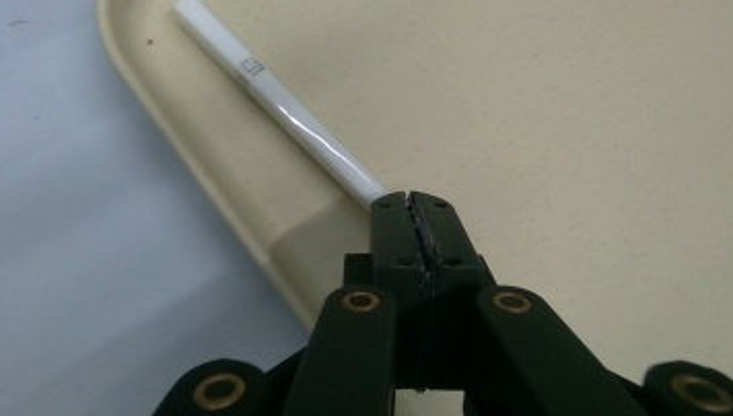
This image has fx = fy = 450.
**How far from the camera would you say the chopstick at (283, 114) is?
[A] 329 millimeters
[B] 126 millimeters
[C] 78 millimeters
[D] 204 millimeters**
B

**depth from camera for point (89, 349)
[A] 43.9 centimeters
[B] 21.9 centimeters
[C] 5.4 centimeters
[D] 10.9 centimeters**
D

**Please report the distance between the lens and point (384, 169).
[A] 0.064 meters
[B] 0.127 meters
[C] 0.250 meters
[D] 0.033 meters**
B

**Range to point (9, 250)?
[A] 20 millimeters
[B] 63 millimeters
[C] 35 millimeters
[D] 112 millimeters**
D

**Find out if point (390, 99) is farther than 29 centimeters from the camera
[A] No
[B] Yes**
A

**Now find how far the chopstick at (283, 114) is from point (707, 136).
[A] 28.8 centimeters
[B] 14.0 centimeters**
B

